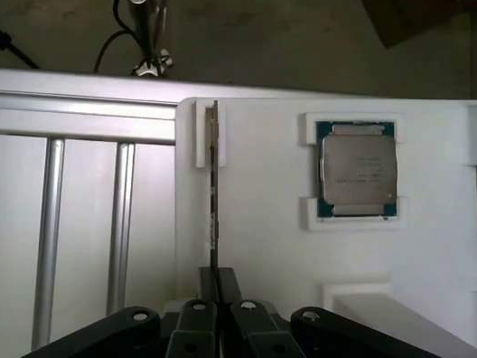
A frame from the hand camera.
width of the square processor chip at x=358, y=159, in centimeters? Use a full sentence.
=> The estimated width of the square processor chip at x=358, y=159 is 4.4cm.
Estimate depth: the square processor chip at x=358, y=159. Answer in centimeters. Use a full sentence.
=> The camera is separated from the square processor chip at x=358, y=159 by 19.3cm.
